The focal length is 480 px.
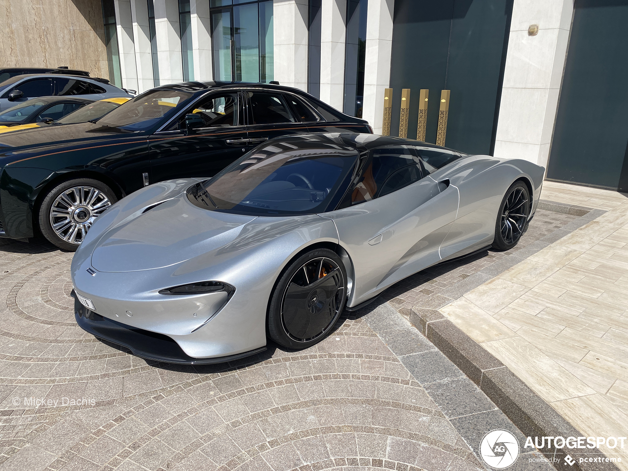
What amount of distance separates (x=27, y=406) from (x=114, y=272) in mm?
898

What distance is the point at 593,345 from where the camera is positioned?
328 cm

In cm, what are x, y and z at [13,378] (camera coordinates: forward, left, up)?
(304, 191, -91)

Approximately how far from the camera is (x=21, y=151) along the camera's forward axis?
4.93 metres

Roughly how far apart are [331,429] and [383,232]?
1.55 m

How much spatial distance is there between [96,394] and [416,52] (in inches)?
394

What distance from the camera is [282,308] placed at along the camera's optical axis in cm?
311

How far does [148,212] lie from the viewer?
3850mm

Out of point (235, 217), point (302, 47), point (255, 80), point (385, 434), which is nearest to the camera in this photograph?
point (385, 434)

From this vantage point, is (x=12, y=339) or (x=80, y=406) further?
(x=12, y=339)

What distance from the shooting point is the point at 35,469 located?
2340 mm

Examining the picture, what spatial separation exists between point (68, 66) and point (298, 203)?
22529mm

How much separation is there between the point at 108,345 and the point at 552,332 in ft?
10.5

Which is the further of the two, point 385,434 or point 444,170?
point 444,170

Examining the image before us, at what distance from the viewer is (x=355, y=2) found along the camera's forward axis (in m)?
12.0

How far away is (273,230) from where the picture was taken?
3215 millimetres

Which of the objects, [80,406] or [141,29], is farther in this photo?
[141,29]

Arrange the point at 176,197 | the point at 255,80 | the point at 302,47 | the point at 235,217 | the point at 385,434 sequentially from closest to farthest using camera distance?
the point at 385,434
the point at 235,217
the point at 176,197
the point at 302,47
the point at 255,80

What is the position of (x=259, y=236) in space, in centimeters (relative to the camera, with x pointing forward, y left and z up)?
(314, 36, 0)

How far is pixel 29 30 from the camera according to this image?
65.5 ft

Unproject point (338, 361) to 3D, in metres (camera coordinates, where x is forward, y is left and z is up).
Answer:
(3.26, -0.16, -0.86)

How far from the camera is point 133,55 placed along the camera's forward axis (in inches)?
828

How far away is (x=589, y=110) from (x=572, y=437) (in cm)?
747
